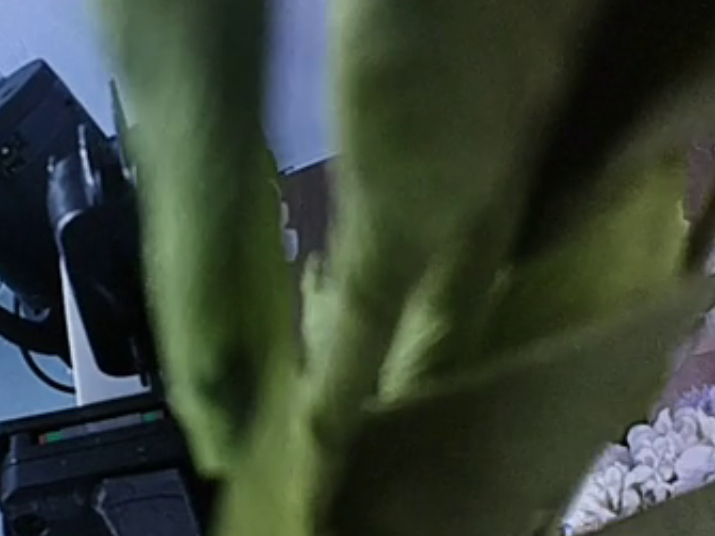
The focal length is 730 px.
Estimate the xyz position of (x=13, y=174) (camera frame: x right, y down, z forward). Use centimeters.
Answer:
(-9.3, -2.5, 18.0)

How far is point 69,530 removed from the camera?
0.469 feet

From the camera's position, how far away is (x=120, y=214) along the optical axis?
10.3cm

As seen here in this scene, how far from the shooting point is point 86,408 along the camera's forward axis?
15.8 centimetres

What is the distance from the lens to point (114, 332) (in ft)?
0.403

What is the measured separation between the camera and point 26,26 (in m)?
0.631

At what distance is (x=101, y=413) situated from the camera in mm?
157

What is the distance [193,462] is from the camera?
0.475ft

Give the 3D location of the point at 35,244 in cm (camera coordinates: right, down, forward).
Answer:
(-9.1, -0.6, 19.2)

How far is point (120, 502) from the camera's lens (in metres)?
0.135

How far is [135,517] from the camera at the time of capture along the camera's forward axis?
0.134m
